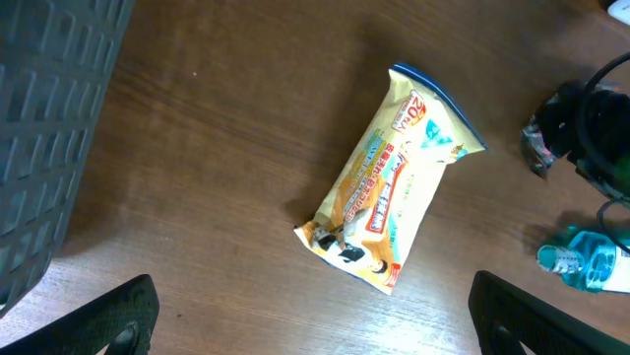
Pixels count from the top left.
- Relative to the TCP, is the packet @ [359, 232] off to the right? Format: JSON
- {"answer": true}
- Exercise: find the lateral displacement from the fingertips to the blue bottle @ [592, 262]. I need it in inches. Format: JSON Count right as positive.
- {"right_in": 12.6}
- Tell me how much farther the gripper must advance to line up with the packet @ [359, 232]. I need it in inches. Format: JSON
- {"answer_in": 6.8}
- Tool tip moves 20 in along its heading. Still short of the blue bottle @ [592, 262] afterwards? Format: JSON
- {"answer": false}
